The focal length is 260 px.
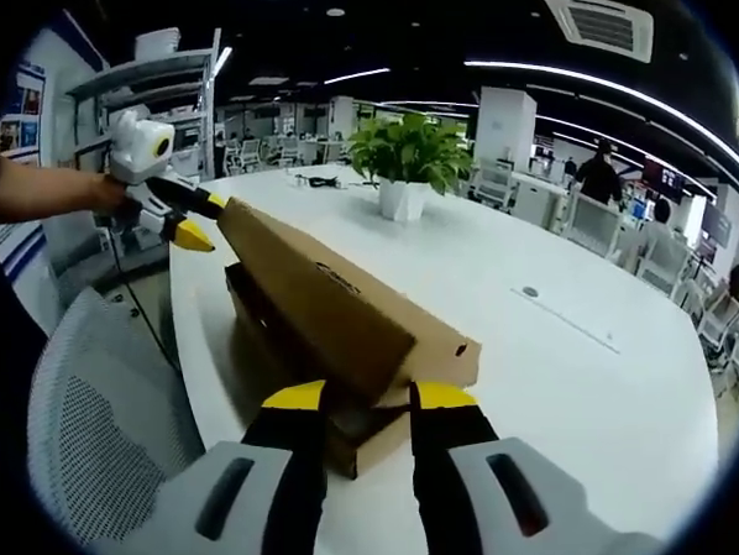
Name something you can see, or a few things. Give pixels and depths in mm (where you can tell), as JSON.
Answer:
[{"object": "white table", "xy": [565, 383], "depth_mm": 278}, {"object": "grey mesh chair", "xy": [108, 422]}, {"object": "potted plant", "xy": [405, 150], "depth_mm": 585}]

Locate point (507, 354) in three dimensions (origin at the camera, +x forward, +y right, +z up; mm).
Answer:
(336, 203, -115)

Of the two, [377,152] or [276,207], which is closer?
[377,152]

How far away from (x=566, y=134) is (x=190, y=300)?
735.9 cm

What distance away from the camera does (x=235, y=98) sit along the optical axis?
197.50 inches

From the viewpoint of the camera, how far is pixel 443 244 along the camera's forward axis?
26.02 inches

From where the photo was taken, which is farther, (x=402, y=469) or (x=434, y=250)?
(x=434, y=250)

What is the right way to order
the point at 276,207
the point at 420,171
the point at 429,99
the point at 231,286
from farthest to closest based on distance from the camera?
the point at 429,99 → the point at 276,207 → the point at 420,171 → the point at 231,286

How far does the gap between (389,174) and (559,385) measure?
2.077ft

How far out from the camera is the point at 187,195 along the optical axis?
0.264 meters

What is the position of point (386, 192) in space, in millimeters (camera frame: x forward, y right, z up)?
(746, 50, 253)

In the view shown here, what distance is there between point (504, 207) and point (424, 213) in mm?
2612

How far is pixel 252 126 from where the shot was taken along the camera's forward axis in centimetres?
563.5

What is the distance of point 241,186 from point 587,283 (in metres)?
1.484

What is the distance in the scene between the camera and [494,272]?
54.6 centimetres

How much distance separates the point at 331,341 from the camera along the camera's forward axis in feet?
0.423

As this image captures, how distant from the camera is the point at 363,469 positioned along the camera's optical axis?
0.187 meters

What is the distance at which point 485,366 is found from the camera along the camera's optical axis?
0.319 meters
